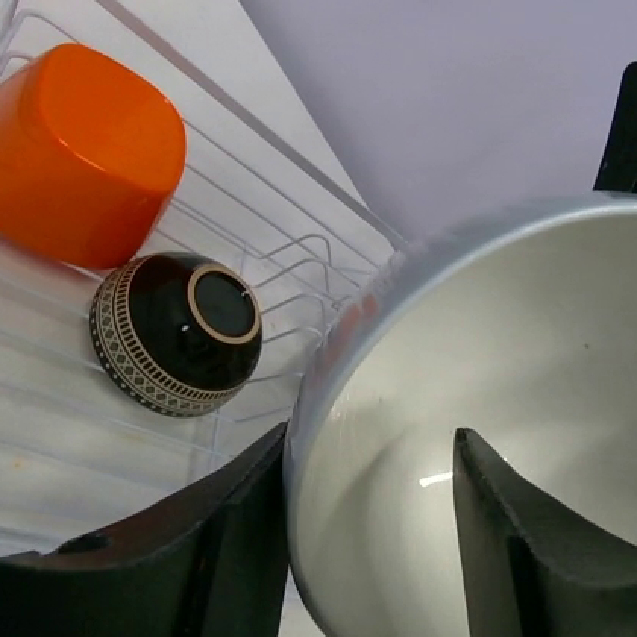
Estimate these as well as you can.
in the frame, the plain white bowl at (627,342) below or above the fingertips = Above
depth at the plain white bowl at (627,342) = 14.5 cm
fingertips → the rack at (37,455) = 27.3 cm
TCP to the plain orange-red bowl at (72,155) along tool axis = 19.4 cm
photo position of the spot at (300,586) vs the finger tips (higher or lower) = Lower
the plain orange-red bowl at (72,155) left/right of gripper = Left
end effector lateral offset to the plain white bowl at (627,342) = Right: 6.1 cm
